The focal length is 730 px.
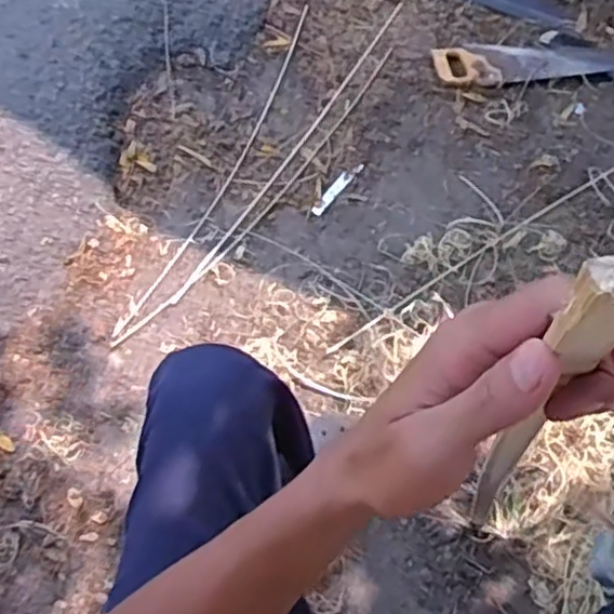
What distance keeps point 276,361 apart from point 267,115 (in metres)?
0.59

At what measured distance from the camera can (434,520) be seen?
1076 millimetres

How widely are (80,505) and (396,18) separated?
4.016 feet

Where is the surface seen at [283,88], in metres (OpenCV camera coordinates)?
(-0.050, -0.476, 1.597)

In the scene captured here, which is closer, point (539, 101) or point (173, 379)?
point (173, 379)

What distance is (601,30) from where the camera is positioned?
1.58 meters

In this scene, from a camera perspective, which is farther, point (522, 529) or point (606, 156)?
point (606, 156)

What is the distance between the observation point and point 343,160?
149.4 cm

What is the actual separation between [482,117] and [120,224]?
0.78 meters

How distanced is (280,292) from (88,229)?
15.40 inches

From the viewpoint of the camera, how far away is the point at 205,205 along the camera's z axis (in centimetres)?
146.4

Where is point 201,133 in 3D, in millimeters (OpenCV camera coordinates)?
(-220, -363, 1542)

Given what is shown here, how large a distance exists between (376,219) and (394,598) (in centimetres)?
69.4

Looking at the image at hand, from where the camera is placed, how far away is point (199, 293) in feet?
4.42

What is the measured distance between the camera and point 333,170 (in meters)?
1.48

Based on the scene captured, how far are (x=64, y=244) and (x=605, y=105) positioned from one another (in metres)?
1.12

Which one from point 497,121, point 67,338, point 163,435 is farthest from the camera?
point 497,121

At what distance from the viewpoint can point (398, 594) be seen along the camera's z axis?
41.34 inches

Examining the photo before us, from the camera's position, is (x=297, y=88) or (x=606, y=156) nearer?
(x=606, y=156)

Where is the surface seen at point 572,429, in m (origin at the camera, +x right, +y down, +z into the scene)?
(0.417, 0.193, 1.133)

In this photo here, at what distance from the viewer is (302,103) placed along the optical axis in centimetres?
157.3

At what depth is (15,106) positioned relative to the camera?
1510 mm

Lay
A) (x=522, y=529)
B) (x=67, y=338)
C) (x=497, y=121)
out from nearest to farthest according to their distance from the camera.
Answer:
(x=522, y=529) < (x=67, y=338) < (x=497, y=121)
